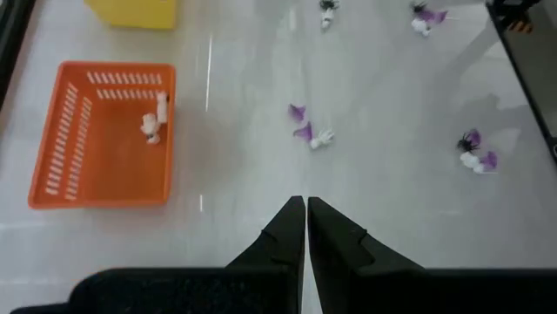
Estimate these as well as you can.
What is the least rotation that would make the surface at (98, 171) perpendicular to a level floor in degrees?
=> 88
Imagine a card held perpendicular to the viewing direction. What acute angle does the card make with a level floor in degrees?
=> 23
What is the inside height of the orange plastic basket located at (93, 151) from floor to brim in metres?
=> 0.055
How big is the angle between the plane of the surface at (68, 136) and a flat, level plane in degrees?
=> 81
